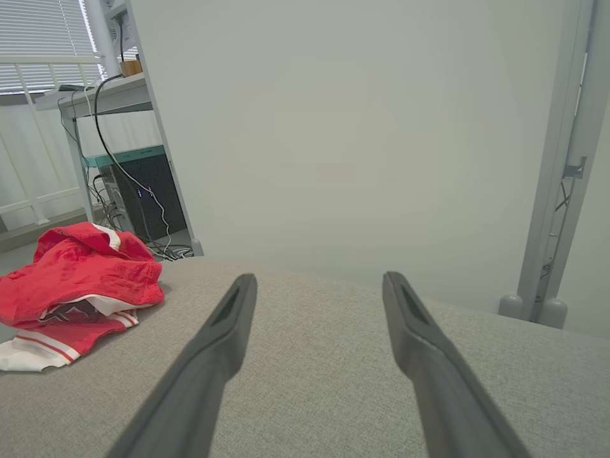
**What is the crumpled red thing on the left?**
A piece of red fabric with white trim.

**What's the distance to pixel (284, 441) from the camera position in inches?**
Around 8.8 inches

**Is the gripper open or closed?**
It is open.

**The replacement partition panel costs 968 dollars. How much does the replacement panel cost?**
The replacement panel costs 968 dollars.

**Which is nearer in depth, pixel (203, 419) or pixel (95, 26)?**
Pixel (203, 419)

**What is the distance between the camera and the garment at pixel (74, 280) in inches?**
Around 14.6 inches

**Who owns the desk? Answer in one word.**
Unknown

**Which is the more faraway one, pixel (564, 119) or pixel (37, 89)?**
Pixel (37, 89)

